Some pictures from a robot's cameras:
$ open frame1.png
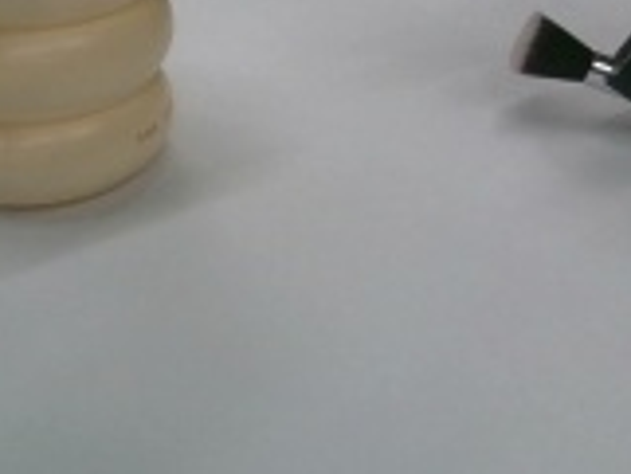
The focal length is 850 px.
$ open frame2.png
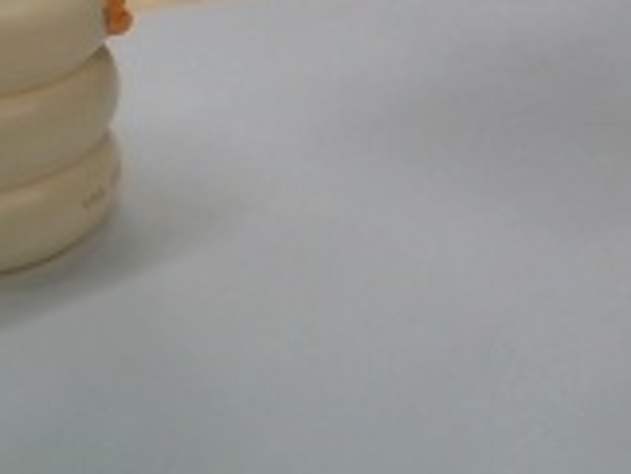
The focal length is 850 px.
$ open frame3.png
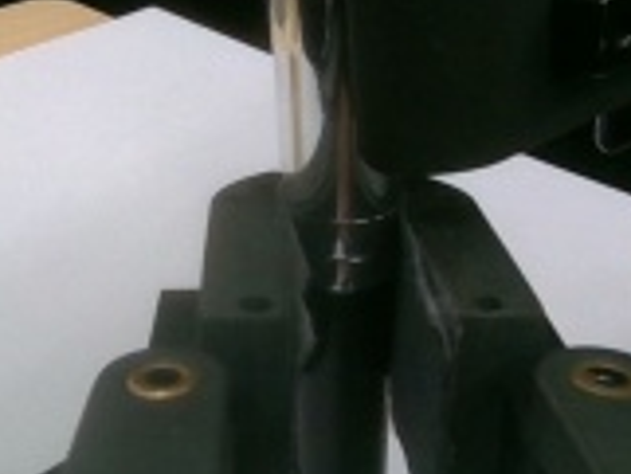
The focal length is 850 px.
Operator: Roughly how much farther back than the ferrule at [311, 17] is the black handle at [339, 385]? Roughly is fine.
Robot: ~2 centimeters.
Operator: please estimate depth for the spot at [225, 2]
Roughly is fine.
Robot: ~129 centimeters.
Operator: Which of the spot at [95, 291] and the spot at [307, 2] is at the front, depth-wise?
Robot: The spot at [307, 2].
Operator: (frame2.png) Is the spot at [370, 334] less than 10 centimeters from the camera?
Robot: No.
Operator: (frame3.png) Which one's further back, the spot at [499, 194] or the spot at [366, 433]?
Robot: The spot at [499, 194].
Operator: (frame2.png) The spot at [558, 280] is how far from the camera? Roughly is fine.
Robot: ~31 centimeters.
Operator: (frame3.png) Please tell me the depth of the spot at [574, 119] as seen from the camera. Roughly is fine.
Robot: ~9 centimeters.
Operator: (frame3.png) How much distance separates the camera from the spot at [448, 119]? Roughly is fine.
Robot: ~8 centimeters.
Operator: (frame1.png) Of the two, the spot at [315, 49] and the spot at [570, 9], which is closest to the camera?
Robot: The spot at [315, 49].
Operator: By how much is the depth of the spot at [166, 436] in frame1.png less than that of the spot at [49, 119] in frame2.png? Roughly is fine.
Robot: 4 centimeters.
